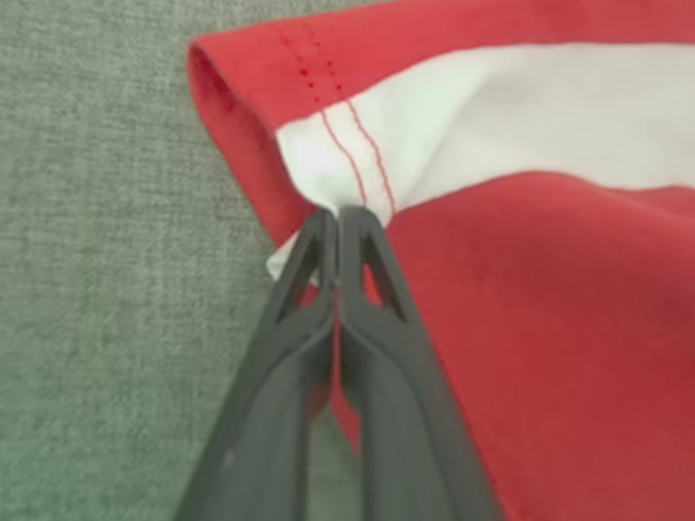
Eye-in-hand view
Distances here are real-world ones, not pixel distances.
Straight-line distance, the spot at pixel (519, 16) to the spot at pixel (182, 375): 106 millimeters.
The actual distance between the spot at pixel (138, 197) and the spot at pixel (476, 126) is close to 69 millimeters.
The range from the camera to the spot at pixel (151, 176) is 108 millimeters.
